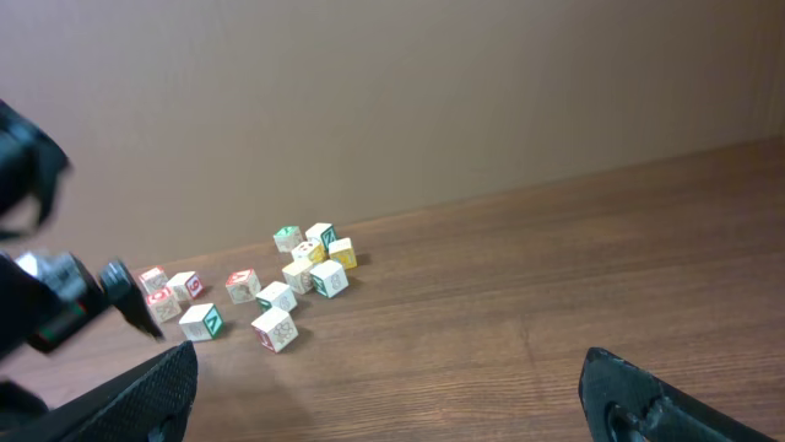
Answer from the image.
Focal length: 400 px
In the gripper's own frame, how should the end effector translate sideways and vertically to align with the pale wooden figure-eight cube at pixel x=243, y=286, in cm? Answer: 18.4 cm left, then 21.0 cm down
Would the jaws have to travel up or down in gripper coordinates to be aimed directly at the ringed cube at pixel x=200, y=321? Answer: down
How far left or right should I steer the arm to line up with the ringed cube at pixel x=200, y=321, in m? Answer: 0.209 m left
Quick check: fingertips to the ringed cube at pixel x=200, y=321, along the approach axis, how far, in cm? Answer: 27.8 cm
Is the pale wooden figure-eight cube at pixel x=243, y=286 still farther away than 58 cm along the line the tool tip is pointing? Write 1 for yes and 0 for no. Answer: 0
